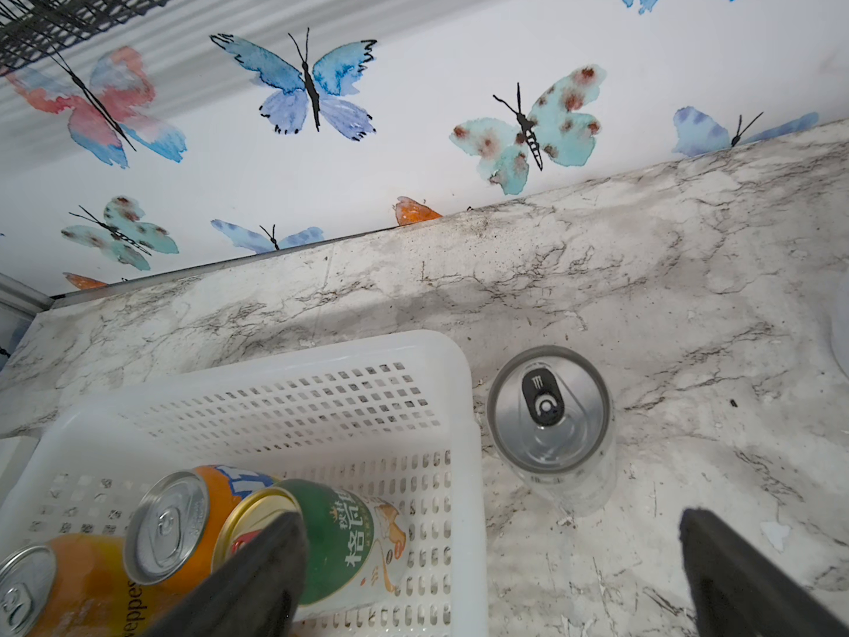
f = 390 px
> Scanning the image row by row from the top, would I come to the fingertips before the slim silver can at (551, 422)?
No.
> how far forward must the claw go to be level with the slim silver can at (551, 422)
Around 7 centimeters.
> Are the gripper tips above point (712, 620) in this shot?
Yes.
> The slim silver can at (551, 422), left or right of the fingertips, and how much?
Right by 3 centimeters.
